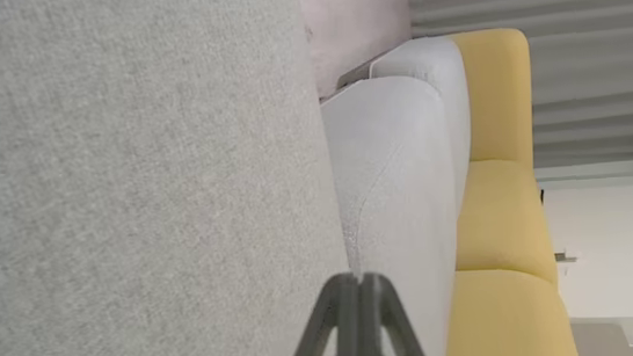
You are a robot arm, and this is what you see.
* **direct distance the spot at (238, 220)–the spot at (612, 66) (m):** 3.7
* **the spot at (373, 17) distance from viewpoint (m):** 2.5
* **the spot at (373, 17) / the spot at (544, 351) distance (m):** 1.7
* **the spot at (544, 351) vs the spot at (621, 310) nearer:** spot at (544, 351)
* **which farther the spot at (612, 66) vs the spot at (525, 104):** spot at (612, 66)
